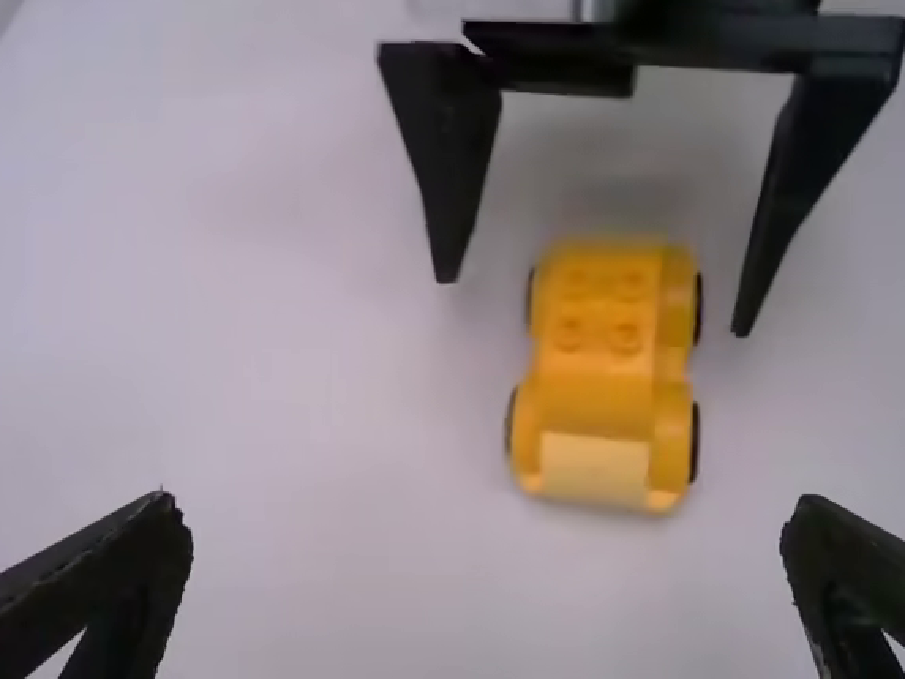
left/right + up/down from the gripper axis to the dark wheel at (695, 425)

Right by 6.8 cm, then down by 4.7 cm

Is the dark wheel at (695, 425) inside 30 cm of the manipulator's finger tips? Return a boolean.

True

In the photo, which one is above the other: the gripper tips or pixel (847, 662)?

The gripper tips

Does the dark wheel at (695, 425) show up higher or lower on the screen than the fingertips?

Higher

